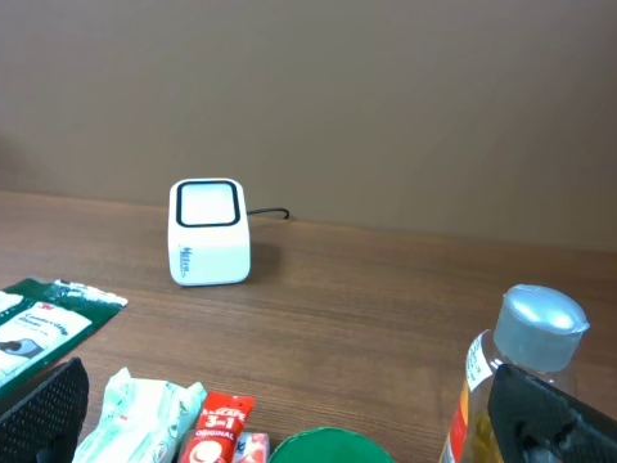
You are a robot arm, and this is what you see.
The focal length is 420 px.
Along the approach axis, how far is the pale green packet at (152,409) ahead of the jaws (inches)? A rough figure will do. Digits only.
5
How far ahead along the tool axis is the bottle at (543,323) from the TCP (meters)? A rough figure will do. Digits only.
0.05
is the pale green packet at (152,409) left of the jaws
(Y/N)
Y.
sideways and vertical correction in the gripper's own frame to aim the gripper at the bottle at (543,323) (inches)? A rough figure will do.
4 to the right; 1 down
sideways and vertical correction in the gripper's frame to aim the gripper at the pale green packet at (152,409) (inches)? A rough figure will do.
4 to the left; 6 down
